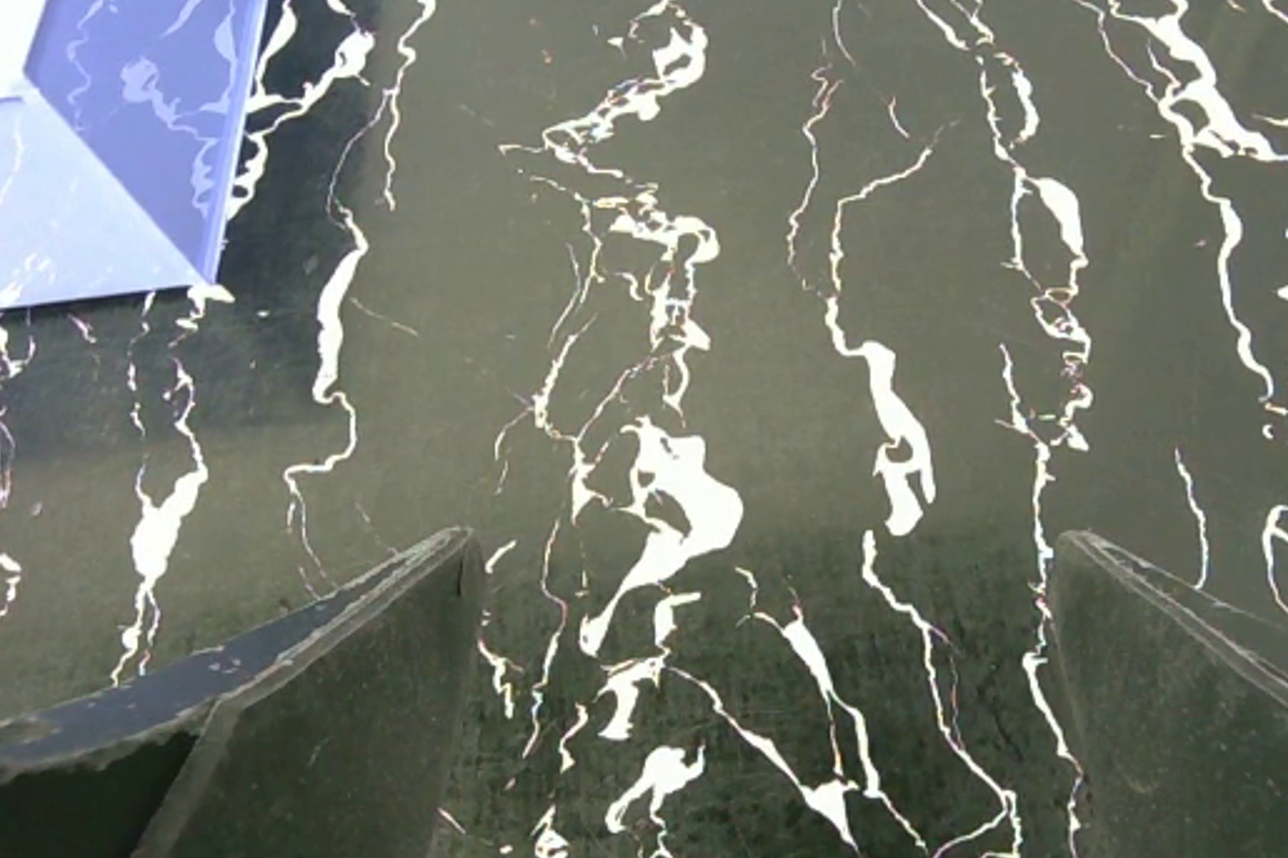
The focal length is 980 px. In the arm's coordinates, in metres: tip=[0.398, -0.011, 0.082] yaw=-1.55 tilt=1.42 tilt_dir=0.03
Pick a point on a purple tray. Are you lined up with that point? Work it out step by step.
Purple tray: at (111, 36)
Where the gripper would land if it went straight down: (783, 689)
Error right in the picture ≈ -0.160 m
Error up in the picture ≈ 0.142 m
Picture right, in the arm's axes = (cos(yaw), sin(yaw)) = (cos(-1.55), sin(-1.55)) = (0.021, -1.000)
Picture up, in the arm's axes = (-sin(yaw), cos(yaw)) = (1.000, 0.021)
Move = error right × picture right + error up × picture up = -0.160 × (0.021, -1.000) + 0.142 × (1.000, 0.021) = (0.139, 0.163) m
Goal = tip + move = (0.398, -0.011) + (0.139, 0.163) = (0.537, 0.152) m
Length of the move = √(0.139² + 0.163²) = 0.214 m
Lined up (within 0.02 m)? 0.214 ≥ 0.02, so no
